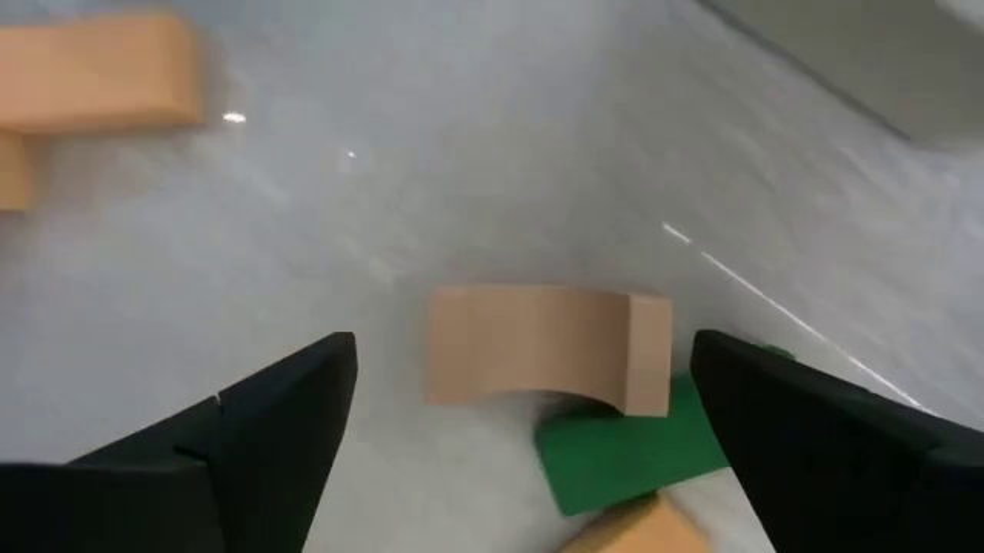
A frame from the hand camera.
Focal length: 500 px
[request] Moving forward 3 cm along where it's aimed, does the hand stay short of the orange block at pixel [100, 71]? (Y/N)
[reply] Y
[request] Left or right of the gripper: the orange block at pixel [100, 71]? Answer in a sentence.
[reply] With the gripper as reference, the orange block at pixel [100, 71] sits to the left.
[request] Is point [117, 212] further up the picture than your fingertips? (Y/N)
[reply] Y.
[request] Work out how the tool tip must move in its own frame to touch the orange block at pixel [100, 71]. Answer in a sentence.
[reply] The hand-frame displacement from the fingertips to the orange block at pixel [100, 71] is 12.3 cm left, 6.0 cm up and 6.0 cm forward.
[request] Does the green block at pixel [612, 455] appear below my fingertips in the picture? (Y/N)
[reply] Y.
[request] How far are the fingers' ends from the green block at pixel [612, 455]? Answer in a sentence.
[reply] The gap between the jaw tips and the green block at pixel [612, 455] is about 4.9 cm.
